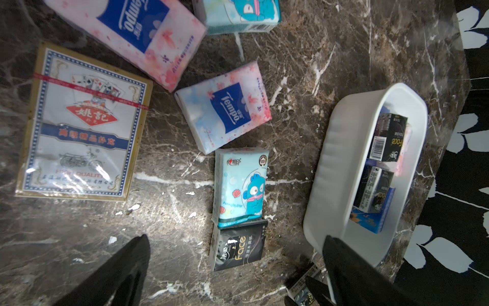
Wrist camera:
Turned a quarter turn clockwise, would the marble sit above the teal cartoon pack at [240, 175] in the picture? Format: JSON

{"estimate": "no"}

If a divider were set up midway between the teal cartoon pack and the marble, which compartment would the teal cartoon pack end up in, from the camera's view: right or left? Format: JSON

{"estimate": "left"}

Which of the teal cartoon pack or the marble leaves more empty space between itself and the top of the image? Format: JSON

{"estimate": "the teal cartoon pack"}

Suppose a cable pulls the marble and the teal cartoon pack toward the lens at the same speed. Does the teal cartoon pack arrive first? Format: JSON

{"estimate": "yes"}

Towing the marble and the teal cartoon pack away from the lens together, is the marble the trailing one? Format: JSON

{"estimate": "no"}

